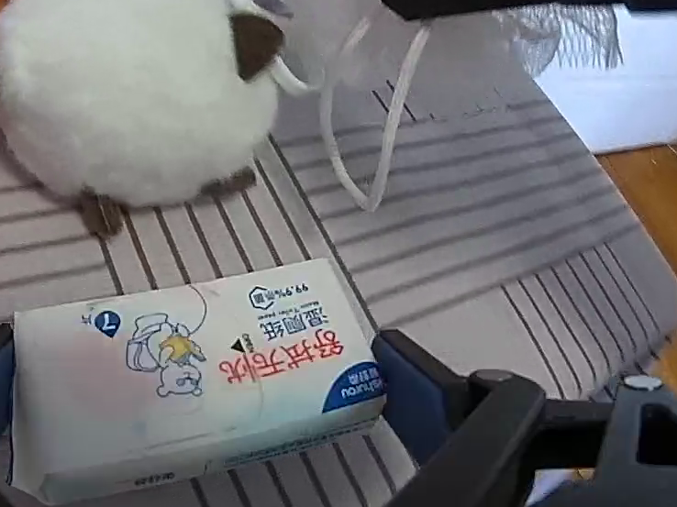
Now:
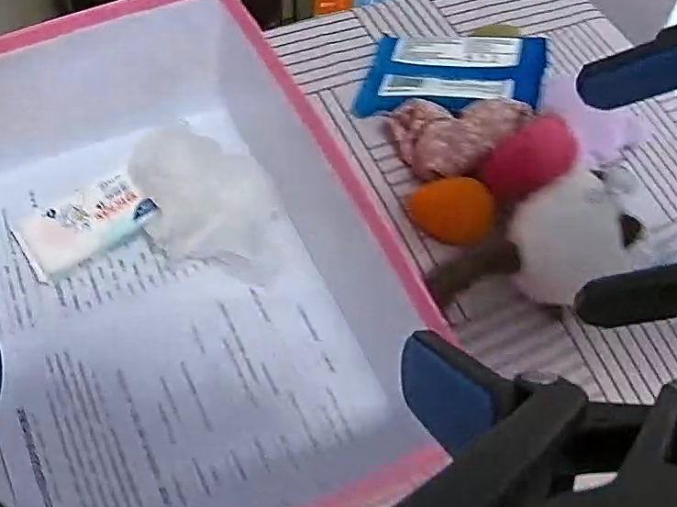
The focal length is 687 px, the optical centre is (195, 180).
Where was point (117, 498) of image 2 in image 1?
out of view
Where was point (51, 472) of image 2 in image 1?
out of view
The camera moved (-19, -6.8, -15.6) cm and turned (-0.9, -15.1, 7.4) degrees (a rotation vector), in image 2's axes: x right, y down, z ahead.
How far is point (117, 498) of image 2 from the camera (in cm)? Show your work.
Match in image 1: out of view, so can't triangulate
Depth: about 31.4 cm
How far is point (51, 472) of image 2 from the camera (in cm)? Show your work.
Match in image 1: out of view, so can't triangulate
Depth: about 32.4 cm
